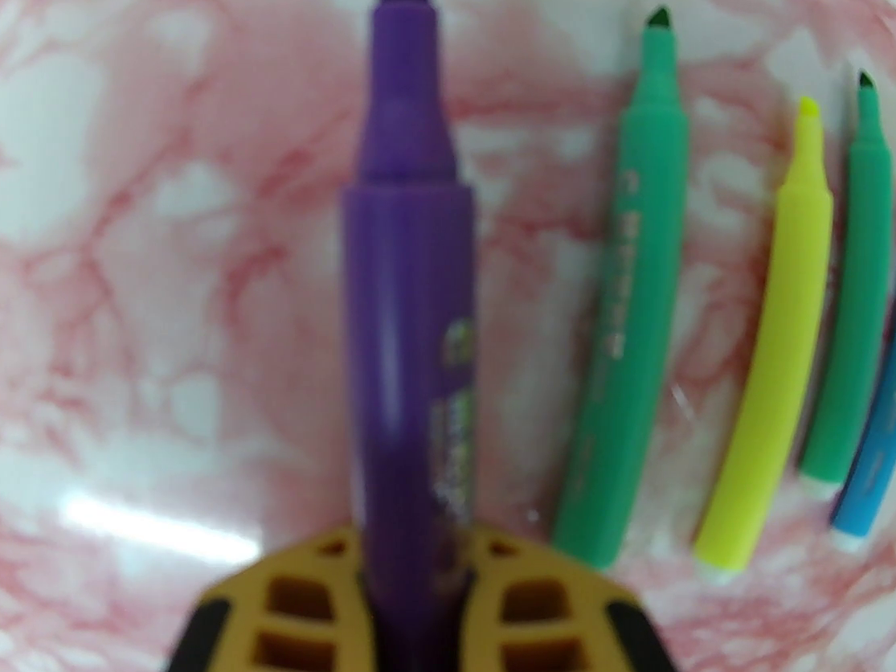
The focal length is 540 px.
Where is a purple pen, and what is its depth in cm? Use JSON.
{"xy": [409, 214], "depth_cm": 5.1}
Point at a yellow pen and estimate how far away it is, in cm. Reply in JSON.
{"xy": [798, 268], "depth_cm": 9.8}
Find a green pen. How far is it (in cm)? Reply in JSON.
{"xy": [644, 243], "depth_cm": 9.4}
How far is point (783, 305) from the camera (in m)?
0.100
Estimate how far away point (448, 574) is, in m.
0.059
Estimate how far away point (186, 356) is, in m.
0.097
